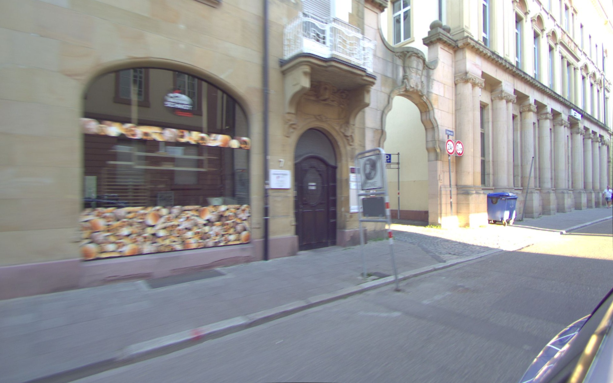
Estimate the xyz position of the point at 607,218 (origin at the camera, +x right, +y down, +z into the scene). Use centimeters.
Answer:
(1641, 158, 1704)

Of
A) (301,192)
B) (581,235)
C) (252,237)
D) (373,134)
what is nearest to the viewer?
(252,237)

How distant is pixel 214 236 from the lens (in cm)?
638

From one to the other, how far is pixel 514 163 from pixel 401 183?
5693mm

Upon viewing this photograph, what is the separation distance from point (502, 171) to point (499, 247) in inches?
306

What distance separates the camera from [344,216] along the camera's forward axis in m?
8.43

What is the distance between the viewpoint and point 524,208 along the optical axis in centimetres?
1679

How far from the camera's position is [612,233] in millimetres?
11219

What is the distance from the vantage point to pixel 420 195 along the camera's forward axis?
14.2 metres

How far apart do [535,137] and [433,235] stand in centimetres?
1164

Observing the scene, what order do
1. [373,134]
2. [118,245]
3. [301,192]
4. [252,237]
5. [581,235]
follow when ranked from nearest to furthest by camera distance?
[118,245] < [252,237] < [301,192] < [373,134] < [581,235]

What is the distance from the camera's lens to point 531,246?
8.80m

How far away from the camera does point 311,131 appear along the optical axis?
392 inches

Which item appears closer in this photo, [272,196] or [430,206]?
[272,196]

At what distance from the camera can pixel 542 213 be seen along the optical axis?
18507 millimetres

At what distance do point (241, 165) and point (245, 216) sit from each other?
118cm

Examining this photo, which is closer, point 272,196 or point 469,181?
point 272,196

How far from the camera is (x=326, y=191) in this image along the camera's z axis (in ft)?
27.5

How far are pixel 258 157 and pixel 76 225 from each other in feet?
11.2

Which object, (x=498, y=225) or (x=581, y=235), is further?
(x=498, y=225)

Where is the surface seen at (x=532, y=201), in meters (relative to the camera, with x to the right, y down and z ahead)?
(12.32, 0.68, 16.96)

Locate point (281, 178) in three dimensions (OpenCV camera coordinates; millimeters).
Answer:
(-480, -192, 7139)

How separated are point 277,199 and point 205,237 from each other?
1742 millimetres
